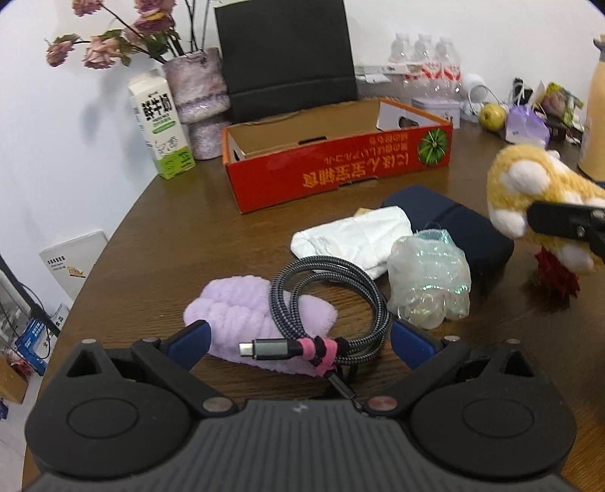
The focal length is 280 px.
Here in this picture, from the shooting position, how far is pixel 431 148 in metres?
0.356

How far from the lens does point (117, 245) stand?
361mm

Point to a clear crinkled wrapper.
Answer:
[431, 280]

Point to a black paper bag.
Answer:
(287, 57)

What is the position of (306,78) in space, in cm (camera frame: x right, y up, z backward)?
(1.1, 34.1, -48.0)

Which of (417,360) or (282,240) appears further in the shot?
(282,240)

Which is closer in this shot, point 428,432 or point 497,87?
point 428,432

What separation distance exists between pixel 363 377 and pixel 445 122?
1.218ft

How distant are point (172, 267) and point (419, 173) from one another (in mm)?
350

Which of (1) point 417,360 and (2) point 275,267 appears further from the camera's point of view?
(2) point 275,267

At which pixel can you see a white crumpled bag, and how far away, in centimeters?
(352, 238), 25.0 centimeters

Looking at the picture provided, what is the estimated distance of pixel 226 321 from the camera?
174 millimetres

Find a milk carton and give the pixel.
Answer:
[161, 125]

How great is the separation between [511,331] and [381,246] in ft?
0.436

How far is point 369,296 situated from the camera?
21.2 cm

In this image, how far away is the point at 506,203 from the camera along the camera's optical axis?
13.1cm

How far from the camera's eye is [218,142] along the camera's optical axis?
21.74 inches

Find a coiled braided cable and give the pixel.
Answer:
[329,303]

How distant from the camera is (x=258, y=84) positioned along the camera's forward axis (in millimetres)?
482

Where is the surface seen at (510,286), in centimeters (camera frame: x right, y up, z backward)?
(18.4, -3.0, -19.8)

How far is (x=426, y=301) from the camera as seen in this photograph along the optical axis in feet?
0.540

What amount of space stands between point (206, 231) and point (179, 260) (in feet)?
0.186

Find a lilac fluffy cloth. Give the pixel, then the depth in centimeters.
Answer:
[242, 322], 17.3 centimeters
